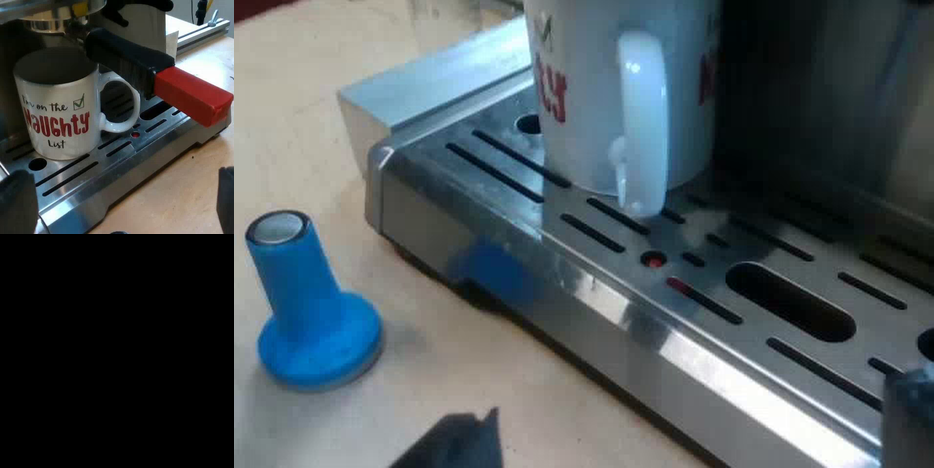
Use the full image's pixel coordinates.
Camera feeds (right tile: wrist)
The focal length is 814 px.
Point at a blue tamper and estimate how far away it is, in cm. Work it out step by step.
Position in the image: (312, 317)
Edge pixels: (307, 216), (324, 387)
Span in pixels = √((324 − 307)² + (387 − 216)²) = 172 px
Physical span ≈ 7.2 cm
Distance from the camera = focal length × physical span / span in pixels = 814 × 7.2 / 172 = 34.1 cm
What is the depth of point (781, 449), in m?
0.273
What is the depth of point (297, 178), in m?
0.459
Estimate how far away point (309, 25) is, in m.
0.599
